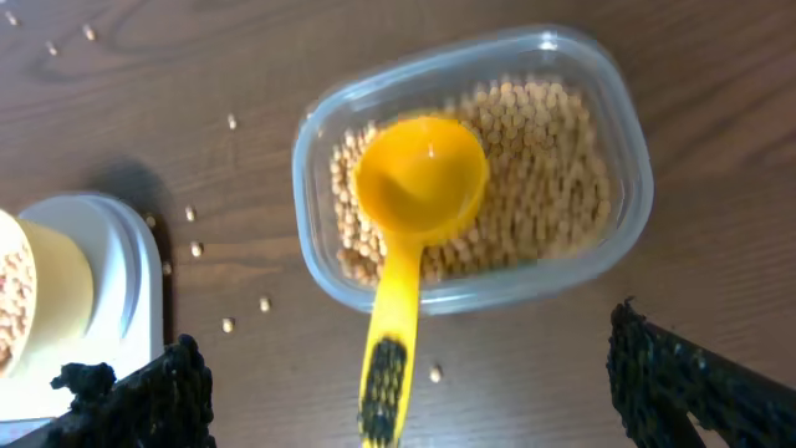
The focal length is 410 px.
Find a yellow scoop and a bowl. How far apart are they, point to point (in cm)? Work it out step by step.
Yellow scoop: pixel (421, 173), depth ≈ 21.3 cm
Bowl: pixel (62, 286), depth ≈ 24.4 cm
Difference in the image plane ≈ 22.7 cm
Depth difference = 24.4 - 21.3 = 3.1 cm
Total distance = √(difference in the image plane² + depth difference²) = √(22.7² + 3.1²) = 22.9 cm
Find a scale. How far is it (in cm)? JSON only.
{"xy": [90, 217], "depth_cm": 28.6}
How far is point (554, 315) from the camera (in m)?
0.230
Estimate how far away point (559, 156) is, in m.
0.196
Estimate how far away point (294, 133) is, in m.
0.299
